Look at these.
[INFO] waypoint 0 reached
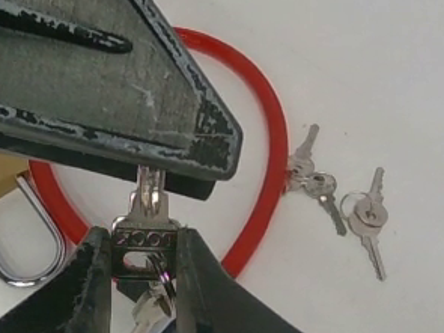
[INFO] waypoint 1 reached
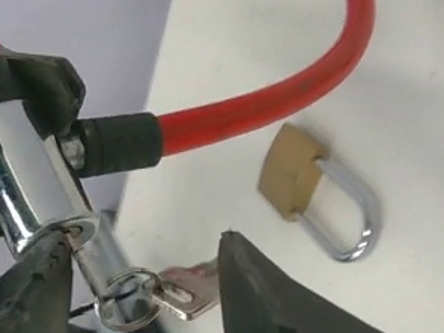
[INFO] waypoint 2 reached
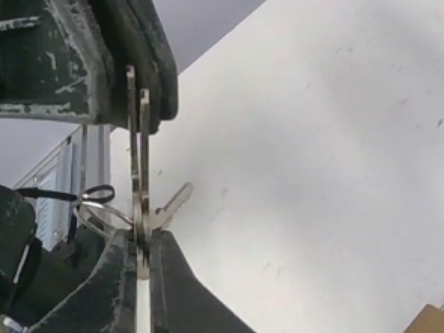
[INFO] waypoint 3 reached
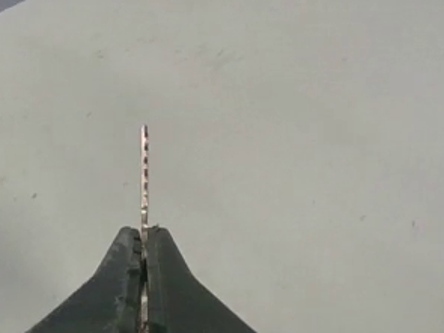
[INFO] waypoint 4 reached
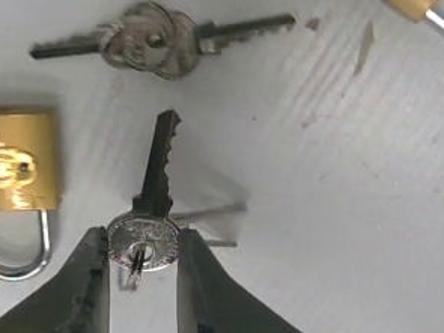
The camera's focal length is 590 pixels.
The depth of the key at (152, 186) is 14.4 centimetres.
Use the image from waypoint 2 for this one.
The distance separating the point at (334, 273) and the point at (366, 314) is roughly 3.5 centimetres.
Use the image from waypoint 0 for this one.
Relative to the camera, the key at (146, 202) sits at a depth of 15.3 centimetres.
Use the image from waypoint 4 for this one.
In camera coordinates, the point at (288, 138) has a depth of 18.2 centimetres.
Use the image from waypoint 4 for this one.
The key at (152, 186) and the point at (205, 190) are 4.4 centimetres apart.
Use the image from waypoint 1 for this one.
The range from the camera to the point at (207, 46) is 58.8 centimetres.
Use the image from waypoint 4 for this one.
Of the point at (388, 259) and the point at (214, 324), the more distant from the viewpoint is the point at (388, 259).
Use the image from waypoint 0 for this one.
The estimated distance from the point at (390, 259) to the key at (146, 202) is 23.4 centimetres.
